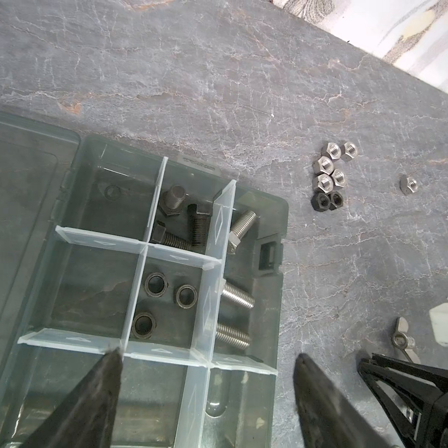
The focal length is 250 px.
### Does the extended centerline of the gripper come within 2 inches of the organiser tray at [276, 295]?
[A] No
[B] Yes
[A]

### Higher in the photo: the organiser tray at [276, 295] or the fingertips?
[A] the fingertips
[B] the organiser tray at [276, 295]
[B]

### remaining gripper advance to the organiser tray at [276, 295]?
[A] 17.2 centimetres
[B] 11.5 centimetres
[B]

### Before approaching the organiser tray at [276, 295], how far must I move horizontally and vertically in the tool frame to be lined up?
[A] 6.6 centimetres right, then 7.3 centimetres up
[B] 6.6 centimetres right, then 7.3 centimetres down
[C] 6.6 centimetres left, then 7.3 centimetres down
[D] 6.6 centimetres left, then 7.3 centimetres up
[B]

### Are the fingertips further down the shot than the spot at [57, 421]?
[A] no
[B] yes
[A]

